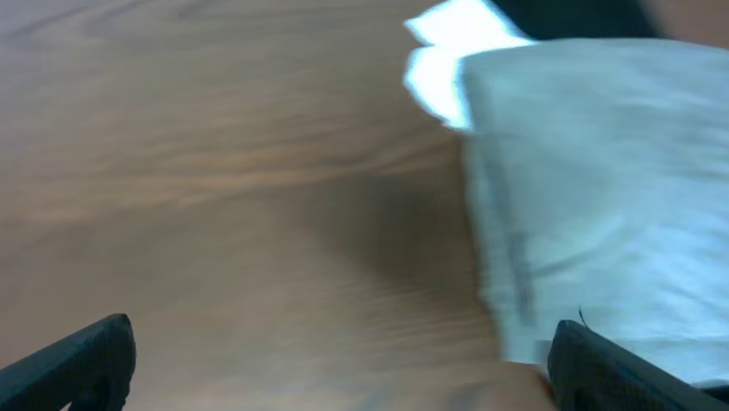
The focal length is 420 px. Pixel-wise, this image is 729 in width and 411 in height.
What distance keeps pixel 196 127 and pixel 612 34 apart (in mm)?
416

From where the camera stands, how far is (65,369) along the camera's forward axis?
0.070 meters

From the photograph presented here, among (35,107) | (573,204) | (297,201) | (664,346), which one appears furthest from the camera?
(35,107)

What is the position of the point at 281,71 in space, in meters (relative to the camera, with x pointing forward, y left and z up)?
(0.433, 0.087, 0.140)

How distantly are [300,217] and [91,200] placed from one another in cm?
19.5

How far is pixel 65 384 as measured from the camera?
71 millimetres

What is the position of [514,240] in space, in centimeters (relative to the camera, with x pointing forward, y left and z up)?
(30.9, -10.7, -2.5)

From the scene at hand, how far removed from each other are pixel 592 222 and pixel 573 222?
0.012 metres

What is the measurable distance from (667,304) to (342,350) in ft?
0.701

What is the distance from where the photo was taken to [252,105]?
16.33 inches

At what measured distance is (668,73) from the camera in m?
0.346

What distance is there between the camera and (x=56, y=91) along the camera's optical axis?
42.6 cm

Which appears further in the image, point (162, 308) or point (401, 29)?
point (401, 29)

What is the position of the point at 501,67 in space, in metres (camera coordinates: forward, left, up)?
(0.355, -0.113, 0.115)

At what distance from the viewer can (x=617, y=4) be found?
440mm

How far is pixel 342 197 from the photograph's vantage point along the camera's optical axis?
0.371 metres

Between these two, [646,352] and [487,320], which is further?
[487,320]

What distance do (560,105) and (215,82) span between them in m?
0.324

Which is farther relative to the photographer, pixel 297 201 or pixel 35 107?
pixel 35 107

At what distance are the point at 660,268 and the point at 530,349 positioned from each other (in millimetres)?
97

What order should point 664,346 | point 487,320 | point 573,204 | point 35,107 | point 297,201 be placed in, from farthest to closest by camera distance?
point 35,107, point 297,201, point 487,320, point 573,204, point 664,346

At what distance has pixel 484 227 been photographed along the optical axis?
0.333m

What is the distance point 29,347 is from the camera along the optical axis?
31.9cm
